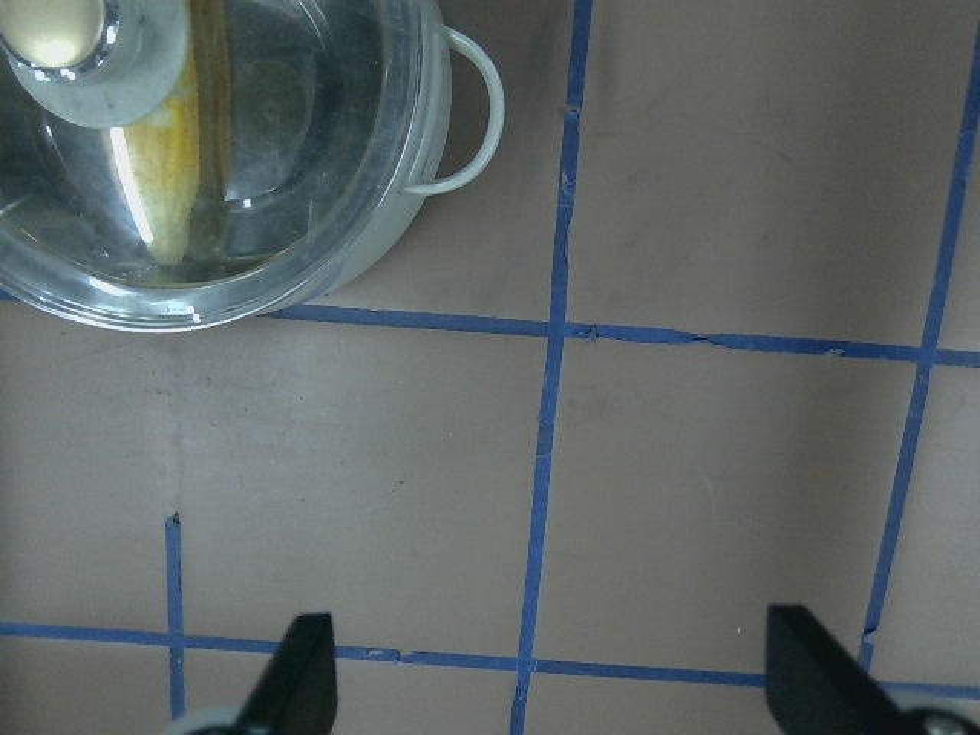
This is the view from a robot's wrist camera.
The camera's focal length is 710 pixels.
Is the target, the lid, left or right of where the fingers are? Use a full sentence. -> With respect to the fingers, the lid is located on the left.
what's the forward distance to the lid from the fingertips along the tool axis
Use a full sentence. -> The forward offset of the lid from the gripper's fingertips along the tool axis is 19.8cm.
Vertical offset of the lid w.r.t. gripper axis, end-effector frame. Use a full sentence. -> To line the gripper up with the lid in its own frame, it must move 10.9cm up.
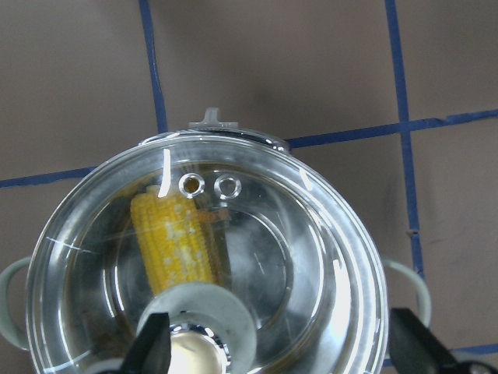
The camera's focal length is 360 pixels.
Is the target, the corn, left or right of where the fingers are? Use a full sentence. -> With respect to the fingers, the corn is located on the left.
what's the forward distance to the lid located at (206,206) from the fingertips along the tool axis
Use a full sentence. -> The forward offset of the lid from the gripper's fingertips along the tool axis is 14.5cm.
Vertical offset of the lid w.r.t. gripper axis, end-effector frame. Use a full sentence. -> To line the gripper up with the lid in its own frame, it must move 2.6cm up.
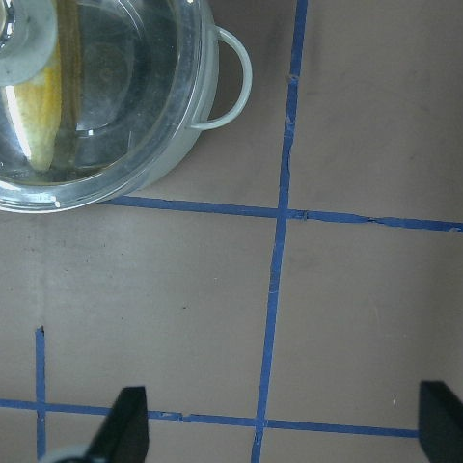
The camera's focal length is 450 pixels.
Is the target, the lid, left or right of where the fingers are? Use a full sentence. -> With respect to the fingers, the lid is located on the left.
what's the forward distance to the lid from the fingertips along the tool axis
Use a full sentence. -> The forward offset of the lid from the gripper's fingertips along the tool axis is 19.5cm.
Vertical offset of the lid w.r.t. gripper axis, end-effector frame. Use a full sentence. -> To line the gripper up with the lid in its own frame, it must move 11.2cm up.
